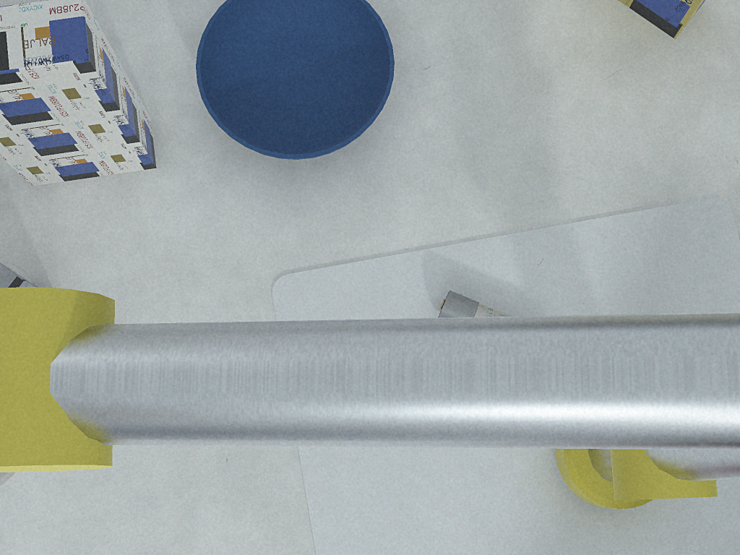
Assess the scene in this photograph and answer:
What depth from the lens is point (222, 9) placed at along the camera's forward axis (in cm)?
70.6

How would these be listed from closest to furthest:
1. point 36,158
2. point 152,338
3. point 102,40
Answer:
1. point 152,338
2. point 102,40
3. point 36,158

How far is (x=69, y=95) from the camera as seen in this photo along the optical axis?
0.582 meters

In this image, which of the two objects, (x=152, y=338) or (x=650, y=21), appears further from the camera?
(x=650, y=21)

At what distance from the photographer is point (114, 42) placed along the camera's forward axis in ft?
2.433

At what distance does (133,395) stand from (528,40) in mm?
502

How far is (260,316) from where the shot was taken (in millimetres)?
699

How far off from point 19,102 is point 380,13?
0.282 m

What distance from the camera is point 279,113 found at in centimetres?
72.7

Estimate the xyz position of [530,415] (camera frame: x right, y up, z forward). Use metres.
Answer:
(0.048, -0.041, 0.306)

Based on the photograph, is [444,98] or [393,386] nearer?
[393,386]

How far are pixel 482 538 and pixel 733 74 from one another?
377 millimetres

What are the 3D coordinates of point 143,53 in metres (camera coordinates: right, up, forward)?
(-0.164, 0.162, 0.740)

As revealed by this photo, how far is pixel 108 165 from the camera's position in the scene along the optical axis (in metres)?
0.700

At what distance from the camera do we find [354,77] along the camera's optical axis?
2.395 ft

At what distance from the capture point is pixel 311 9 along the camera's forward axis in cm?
73.1

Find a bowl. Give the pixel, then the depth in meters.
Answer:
(295, 74), 0.733 meters

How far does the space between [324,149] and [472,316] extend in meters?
0.149
